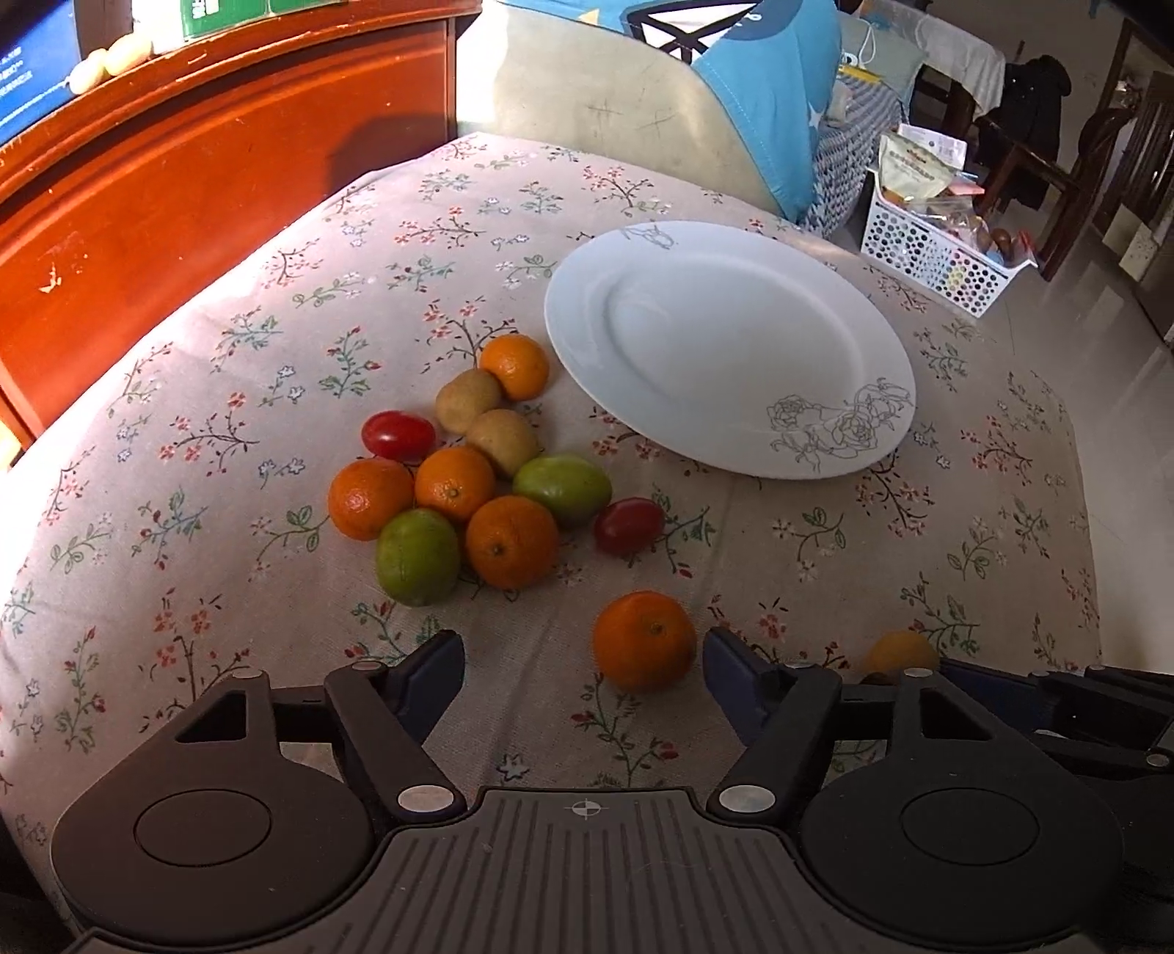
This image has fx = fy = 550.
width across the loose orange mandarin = 3.2 centimetres.
